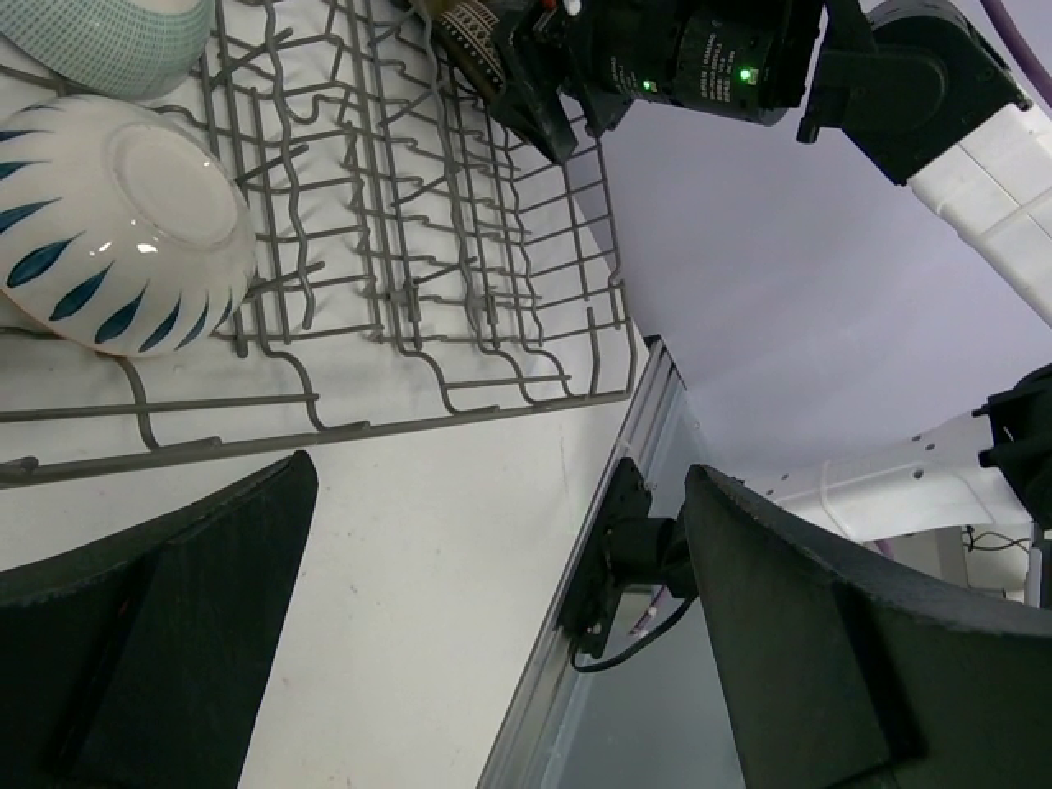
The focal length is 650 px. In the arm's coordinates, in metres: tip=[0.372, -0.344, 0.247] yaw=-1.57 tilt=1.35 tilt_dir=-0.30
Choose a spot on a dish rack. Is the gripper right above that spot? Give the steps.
Dish rack: at (439, 288)
Spot straight below the gripper: (100, 530)
Gap right in the picture: about 0.189 m
Gap up in the picture: about 0.197 m
Picture right, in the arm's axes = (cos(yaw), sin(yaw)) = (cos(-1.57), sin(-1.57)) = (0.001, -1.000)
Picture up, in the arm's axes = (-sin(yaw), cos(yaw)) = (1.000, 0.001)
Move = gap right * picture right + gap up * picture up = 0.189 * (0.001, -1.000) + 0.197 * (1.000, 0.001) = (0.197, -0.189) m
Goal = tip + move = (0.372, -0.344) + (0.197, -0.189) = (0.569, -0.533) m
Distance to move = sqrt(0.197^2 + (-0.189)^2) = 0.273 m
Lined up (within 0.02 m)? 0.273 >= 0.02, so no
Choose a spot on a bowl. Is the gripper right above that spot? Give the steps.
Bowl: at (129, 239)
Spot straight below the gripper: (100, 530)
Gap right in the picture: about -0.039 m (measured parallel to the ground, though from here the point appears right of the landing spot)
Gap up in the picture: about 0.101 m
Picture right, in the arm's axes = (cos(yaw), sin(yaw)) = (cos(-1.57), sin(-1.57)) = (0.001, -1.000)
Picture up, in the arm's axes = (-sin(yaw), cos(yaw)) = (1.000, 0.001)
Move = gap right * picture right + gap up * picture up = -0.039 * (0.001, -1.000) + 0.101 * (1.000, 0.001) = (0.101, 0.039) m
Goal = tip + move = (0.372, -0.344) + (0.101, 0.039) = (0.473, -0.305) m
Distance to move = sqrt(0.101^2 + 0.039^2) = 0.108 m
Lined up (within 0.02 m)? 0.108 >= 0.02, so no
